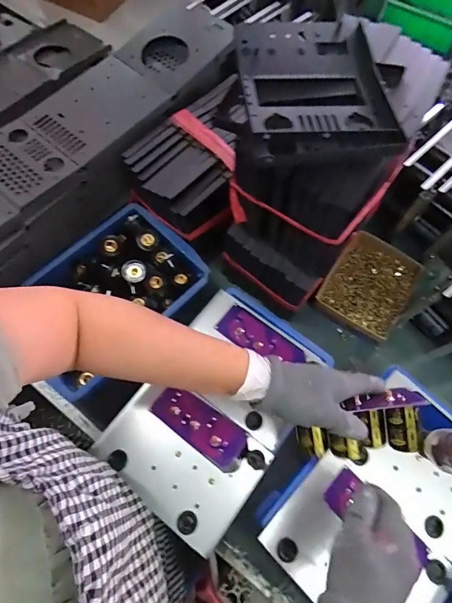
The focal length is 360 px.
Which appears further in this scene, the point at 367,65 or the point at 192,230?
the point at 192,230

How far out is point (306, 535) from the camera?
455 millimetres

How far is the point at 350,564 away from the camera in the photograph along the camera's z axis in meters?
0.318

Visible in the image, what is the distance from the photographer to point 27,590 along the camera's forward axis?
0.646 feet

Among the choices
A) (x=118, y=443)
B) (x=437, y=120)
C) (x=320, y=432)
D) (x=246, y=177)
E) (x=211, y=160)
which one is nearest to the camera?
(x=320, y=432)

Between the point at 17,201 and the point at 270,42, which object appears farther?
the point at 17,201

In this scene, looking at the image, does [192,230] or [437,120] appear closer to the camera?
[192,230]

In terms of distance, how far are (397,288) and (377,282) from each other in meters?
0.035

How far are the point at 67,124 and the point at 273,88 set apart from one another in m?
0.366

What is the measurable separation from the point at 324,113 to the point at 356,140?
5.3 cm

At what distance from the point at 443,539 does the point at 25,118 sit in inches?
33.76

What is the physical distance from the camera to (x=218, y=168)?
571mm

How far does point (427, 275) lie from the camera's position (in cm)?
68.0

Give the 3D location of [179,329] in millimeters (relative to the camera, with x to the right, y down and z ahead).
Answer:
(-47, 28, 361)

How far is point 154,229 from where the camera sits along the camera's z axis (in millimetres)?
612

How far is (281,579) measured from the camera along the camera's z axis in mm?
508

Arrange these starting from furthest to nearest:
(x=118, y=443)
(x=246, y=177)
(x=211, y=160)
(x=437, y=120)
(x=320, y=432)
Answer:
(x=437, y=120), (x=211, y=160), (x=118, y=443), (x=246, y=177), (x=320, y=432)

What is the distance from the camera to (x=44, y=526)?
22.2 cm

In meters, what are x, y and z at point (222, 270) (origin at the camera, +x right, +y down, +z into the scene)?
(-0.006, -0.057, 0.659)

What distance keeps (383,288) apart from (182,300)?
1.183 ft

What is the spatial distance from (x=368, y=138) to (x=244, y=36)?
194 millimetres

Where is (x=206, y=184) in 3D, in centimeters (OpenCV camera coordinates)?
(-3.1, -18.4, 56.8)

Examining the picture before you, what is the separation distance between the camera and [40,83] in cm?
76.2
